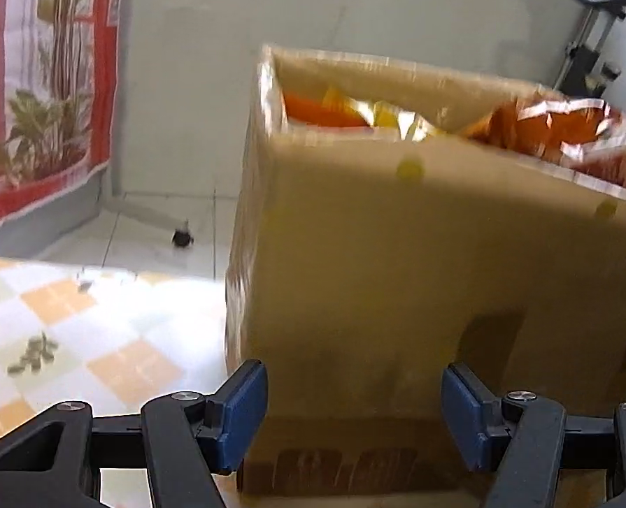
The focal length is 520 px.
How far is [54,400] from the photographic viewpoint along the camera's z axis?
0.321m

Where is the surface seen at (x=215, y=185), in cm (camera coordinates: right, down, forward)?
(-31.6, -21.9, 165.0)

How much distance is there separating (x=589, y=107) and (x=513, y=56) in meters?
1.466

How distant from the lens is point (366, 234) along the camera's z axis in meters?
0.193

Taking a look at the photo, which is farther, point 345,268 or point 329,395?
point 329,395

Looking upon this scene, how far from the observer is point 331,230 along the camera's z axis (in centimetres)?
19.1

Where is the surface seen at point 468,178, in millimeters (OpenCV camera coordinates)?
(58, -28, 187)

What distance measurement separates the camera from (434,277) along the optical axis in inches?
8.08

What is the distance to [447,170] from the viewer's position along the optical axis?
0.186 metres

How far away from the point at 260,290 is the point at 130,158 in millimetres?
1487

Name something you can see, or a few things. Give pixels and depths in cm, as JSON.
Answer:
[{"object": "brown cardboard box", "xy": [474, 266], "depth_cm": 20.3}, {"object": "checkered tablecloth", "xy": [12, 336], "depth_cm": 36.1}]

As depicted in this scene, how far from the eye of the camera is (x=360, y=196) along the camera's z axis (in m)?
0.184

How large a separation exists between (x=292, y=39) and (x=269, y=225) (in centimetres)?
140.3

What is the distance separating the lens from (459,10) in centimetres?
145.1

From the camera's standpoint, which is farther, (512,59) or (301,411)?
(512,59)

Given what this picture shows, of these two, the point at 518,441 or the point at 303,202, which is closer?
the point at 518,441

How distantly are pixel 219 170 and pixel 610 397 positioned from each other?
4.864 ft

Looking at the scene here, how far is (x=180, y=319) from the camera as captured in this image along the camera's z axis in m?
0.421
